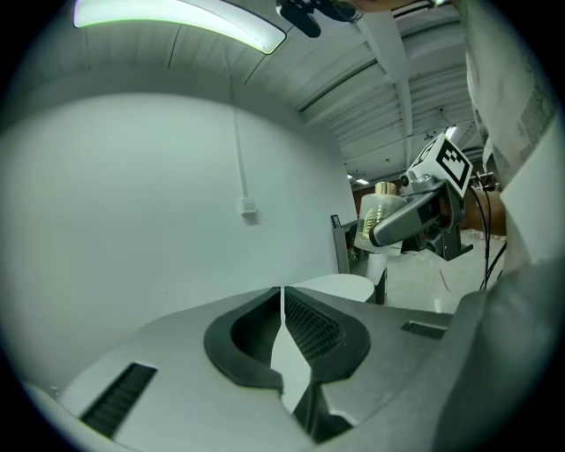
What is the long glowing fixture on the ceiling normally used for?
It is used to light up the room.
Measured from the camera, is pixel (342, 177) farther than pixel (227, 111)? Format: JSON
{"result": true}
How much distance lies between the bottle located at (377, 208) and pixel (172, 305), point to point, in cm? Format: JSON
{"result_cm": 80.4}
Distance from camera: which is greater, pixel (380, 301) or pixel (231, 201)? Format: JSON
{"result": "pixel (380, 301)"}
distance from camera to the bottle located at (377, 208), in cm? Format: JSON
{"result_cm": 14.3}
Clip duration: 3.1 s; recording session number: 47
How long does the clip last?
The clip lasts 3.1 s.
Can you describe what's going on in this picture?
A wide, fisheye view looks out past a dark gripper in an indoor space with a large white wall and a pale ribbed ceiling. On the right, another robotic gripper with a black-and-white square marker on it is holding a pale, see-through container with a gold-coloured top.
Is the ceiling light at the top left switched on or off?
Switched on
